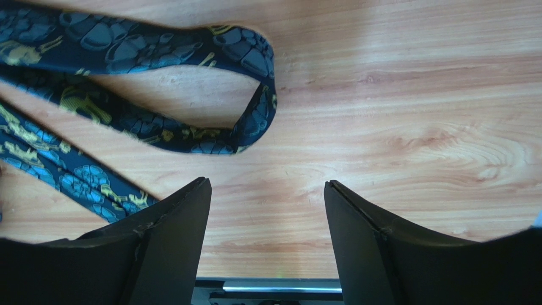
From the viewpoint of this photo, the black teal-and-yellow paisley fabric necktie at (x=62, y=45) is 0.163 metres away.
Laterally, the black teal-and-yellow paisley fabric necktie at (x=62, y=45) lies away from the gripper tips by 0.123 metres to the left.
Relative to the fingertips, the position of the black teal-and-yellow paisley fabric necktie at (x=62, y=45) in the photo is higher.
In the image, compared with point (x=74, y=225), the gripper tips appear higher.
